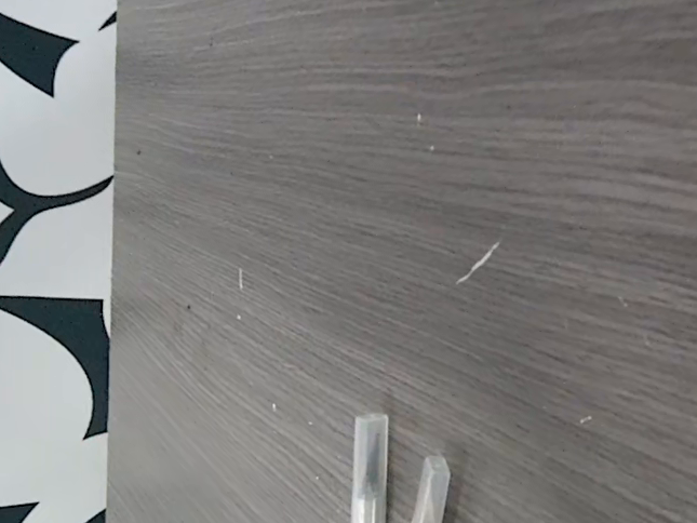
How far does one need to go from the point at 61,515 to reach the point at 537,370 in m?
0.579

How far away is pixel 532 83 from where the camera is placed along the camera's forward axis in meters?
0.207

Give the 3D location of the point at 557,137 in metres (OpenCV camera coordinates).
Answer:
(0.058, -0.032, 0.198)

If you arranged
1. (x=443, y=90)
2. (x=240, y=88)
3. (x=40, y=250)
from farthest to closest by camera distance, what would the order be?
(x=40, y=250), (x=240, y=88), (x=443, y=90)

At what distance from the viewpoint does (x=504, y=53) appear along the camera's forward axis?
21.9cm

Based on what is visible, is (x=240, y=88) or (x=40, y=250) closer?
(x=240, y=88)

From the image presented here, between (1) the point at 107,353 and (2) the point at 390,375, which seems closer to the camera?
(2) the point at 390,375

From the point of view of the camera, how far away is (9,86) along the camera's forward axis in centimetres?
61.8

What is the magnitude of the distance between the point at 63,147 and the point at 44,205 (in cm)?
4.4

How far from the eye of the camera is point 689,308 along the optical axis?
156mm

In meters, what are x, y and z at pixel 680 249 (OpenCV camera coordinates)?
(0.077, -0.003, 0.159)

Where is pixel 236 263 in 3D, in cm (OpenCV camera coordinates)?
(-5.1, 0.3, 39.2)

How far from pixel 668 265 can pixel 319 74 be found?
0.192 m

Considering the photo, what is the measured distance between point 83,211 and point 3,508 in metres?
0.232

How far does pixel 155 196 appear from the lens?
20.37 inches

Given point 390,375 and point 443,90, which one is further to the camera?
point 390,375

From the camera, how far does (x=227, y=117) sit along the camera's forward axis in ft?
1.333

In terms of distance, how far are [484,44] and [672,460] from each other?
13.0cm

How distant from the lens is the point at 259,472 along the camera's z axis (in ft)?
1.193

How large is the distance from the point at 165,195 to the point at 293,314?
0.188 metres

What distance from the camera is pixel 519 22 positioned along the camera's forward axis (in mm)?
213

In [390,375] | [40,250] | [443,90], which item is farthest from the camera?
[40,250]

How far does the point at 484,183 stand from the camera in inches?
8.83
